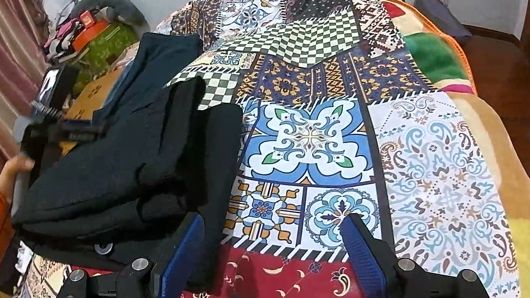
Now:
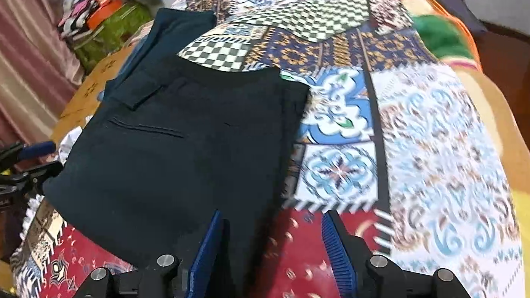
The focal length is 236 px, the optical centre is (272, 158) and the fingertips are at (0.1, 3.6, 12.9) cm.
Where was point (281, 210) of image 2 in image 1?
[287, 261]
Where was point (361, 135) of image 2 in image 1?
[361, 175]
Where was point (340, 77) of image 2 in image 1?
[335, 110]
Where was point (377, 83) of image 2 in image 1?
[375, 117]
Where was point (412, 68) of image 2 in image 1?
[409, 98]
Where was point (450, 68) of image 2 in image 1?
[448, 96]
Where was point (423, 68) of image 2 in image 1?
[420, 98]
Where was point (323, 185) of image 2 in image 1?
[327, 232]
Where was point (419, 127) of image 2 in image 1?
[419, 166]
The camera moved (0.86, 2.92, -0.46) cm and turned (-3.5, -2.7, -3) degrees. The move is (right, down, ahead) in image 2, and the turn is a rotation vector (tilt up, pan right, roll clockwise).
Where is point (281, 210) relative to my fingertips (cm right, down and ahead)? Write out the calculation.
Same point in image 1: (287, 261)
Lens distortion: too large to triangulate
Depth ~ 16.8 cm
Right of the camera = (x - centre x) * depth / focal length = (281 - 272) * 16.8 / 236 = 0.6 cm
Down from the camera = (y - centre y) * depth / focal length = (210 - 158) * 16.8 / 236 = 3.7 cm
From the fingertips = (right, down, depth) - fingertips = (0.6, 3.7, 16.8) - (0.1, 3.6, 12.9) = (0.5, 0.1, 3.9) cm
Would the fingertips close on that exact spot? no
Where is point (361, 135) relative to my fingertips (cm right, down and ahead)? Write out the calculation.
Same point in image 1: (361, 175)
Lens distortion: too large to triangulate
Depth ~ 20.4 cm
Right of the camera ~ 8.0 cm
Down from the camera ~ -2.1 cm
From the fingertips = (right, down, depth) - fingertips = (8.0, -2.1, 20.4) - (0.1, 3.6, 12.9) = (7.9, -5.7, 7.5) cm
Would the fingertips close on that exact spot? no
